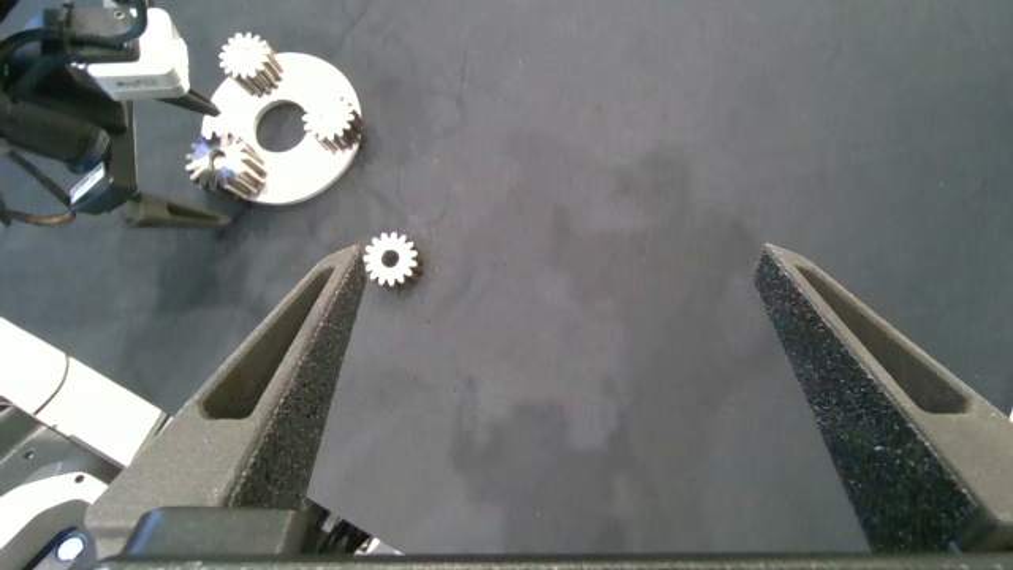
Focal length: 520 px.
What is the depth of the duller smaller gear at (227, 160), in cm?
42.5
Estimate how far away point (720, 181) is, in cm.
42.1
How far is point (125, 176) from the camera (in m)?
0.317
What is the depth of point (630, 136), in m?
0.432
